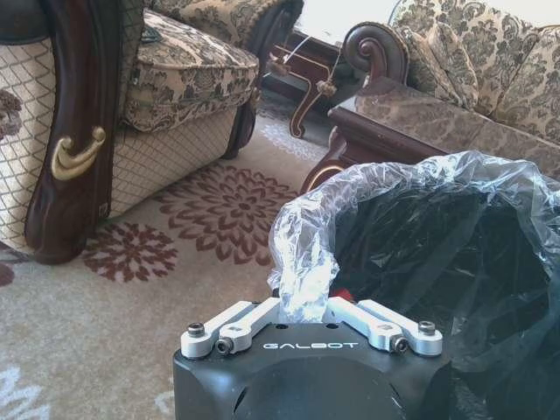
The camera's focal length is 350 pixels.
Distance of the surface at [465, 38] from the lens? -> 72.7 in from the camera.
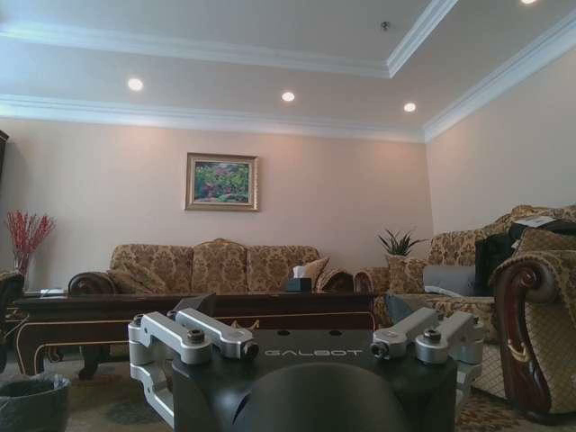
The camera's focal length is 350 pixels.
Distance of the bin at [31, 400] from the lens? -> 38.1 in from the camera.
